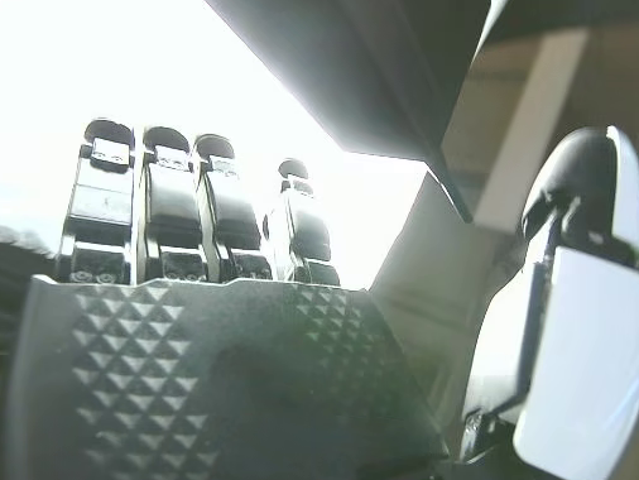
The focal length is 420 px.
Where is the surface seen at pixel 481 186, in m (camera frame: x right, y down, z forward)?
(0.754, -0.248, 1.942)

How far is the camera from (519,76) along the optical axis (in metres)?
2.162

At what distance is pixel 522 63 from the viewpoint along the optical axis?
2.190 meters

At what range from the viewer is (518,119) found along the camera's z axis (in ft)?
6.820

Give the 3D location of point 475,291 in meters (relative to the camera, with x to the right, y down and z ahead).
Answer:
(0.706, 0.232, 1.870)

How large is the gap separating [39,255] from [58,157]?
0.306 feet

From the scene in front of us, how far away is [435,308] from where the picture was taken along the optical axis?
6.309 feet

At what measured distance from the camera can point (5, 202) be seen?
0.343 metres

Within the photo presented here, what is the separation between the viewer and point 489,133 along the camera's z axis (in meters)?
2.015

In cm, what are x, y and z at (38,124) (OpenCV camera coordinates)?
(-21.7, -8.9, 33.3)

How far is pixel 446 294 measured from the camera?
1916 millimetres

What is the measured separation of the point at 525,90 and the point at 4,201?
92.48 inches

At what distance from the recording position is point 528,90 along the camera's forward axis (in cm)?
215.0

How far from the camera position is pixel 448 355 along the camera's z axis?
73.02 inches

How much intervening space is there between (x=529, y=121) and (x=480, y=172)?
0.430m
